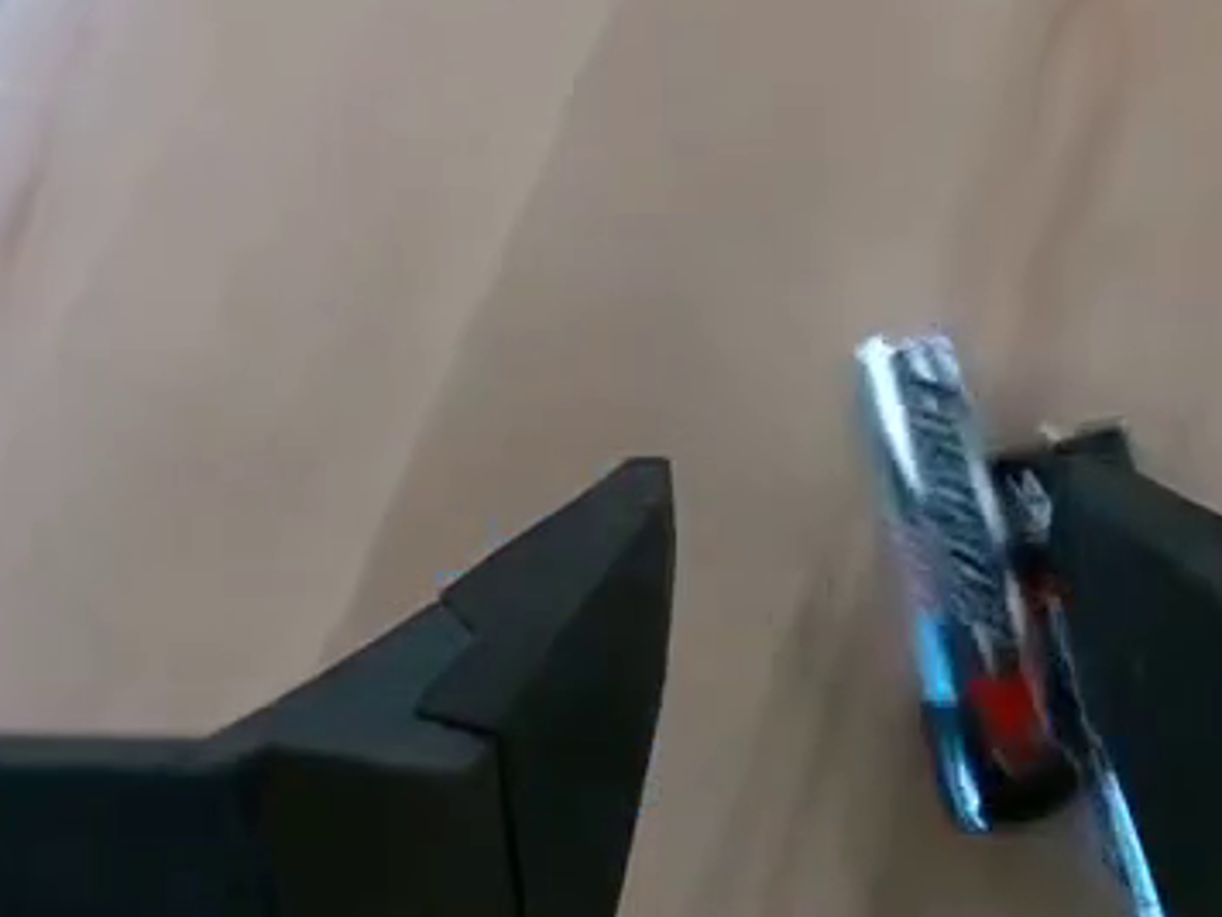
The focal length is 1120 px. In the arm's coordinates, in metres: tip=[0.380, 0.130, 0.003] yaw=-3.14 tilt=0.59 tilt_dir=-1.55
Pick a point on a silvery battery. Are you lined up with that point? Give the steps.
Silvery battery: pixel (952, 547)
Spot straight below the gripper: (875, 519)
Error right in the image ≈ 0.007 m
Error up in the image ≈ -0.003 m
Image right, in the arm's axes = (cos(yaw), sin(yaw)) = (cos(-3.14), sin(-3.14)) = (-1.000, -0.002)
Image up, in the arm's axes = (-sin(yaw), cos(yaw)) = (0.002, -1.000)
Move = error right × image right + error up × image up = 0.007 × (-1.000, -0.002) + (-0.003) × (0.002, -1.000) = (-0.007, 0.003) m
Goal = tip + move = (0.380, 0.130) + (-0.007, 0.003) = (0.373, 0.133) m
Length of the move = √((-0.007)² + 0.003²) = 0.008 m
Lined up (within 0.02 m)? 0.008 < 0.02, so yes
